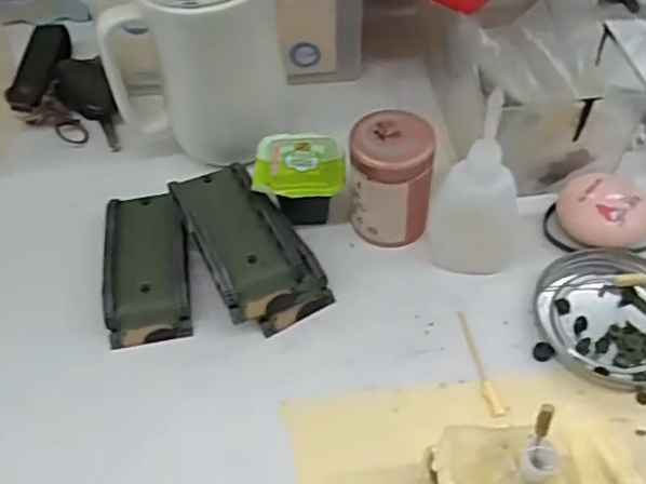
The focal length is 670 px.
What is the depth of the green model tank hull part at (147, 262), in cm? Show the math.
Endpoints: (141, 197), (149, 343)
Actual size ≈ 8.1 cm
Size in the image = √((149 − 141)² + (343 − 197)²) = 146 px
Distance = focal length × actual size / size in the image = 670 × 8.1 / 146 = 37.2 cm
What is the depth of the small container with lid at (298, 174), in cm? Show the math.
Endpoints: (252, 179), (345, 179)
Actual size ≈ 5.3 cm
Size in the image = 345 − 252 = 93 px
Distance = focal length × actual size / size in the image = 670 × 5.3 / 93 = 38.2 cm
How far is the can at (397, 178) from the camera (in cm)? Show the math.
Endpoints: (392, 109), (392, 247)
Actual size ≈ 7.5 cm
Size in the image = 247 − 109 = 138 px
Distance = focal length × actual size / size in the image = 670 × 7.5 / 138 = 36.4 cm
